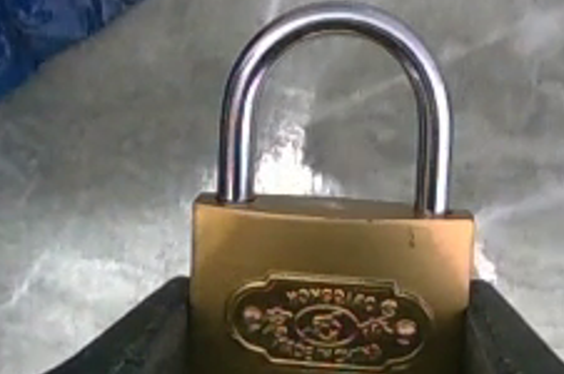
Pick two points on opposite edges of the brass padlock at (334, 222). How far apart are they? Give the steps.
Physical span ≈ 3.7 cm
Opposite edges: (196, 215), (473, 230)
Span in the image = √((473 − 196)² + (230 − 215)²) = 277 px
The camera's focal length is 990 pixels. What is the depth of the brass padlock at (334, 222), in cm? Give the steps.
Distance = focal length × physical span / span in the image = 990 × 3.7 / 277 = 13.2 cm
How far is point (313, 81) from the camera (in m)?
0.171
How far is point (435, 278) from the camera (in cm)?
13.0
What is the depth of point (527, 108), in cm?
16.4
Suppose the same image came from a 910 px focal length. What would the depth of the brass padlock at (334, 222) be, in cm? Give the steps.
Distance = focal length × physical span / span in the image = 910 × 3.7 / 277 = 12.2 cm
